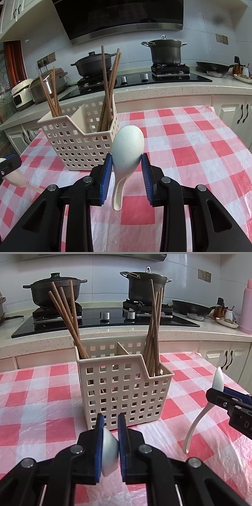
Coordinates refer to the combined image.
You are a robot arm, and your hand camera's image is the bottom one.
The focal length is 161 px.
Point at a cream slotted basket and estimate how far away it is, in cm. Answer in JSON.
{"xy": [124, 390], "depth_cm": 23.4}
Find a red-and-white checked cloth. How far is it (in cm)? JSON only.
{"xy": [21, 416], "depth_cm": 30.0}
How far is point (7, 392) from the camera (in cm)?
36.9
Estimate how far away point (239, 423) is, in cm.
10.7
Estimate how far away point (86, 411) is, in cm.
23.7
